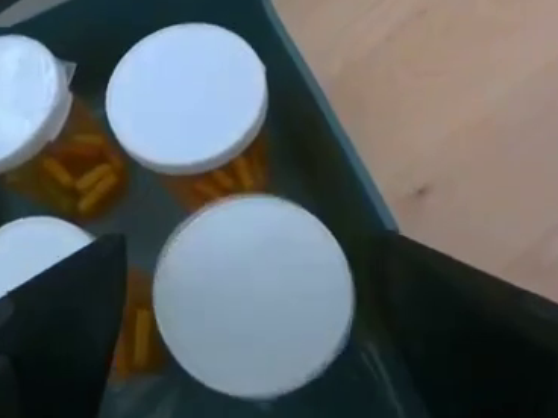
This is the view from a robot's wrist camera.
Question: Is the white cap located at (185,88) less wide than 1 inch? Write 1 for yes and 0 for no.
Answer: 0

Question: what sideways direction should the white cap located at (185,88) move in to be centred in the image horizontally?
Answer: right

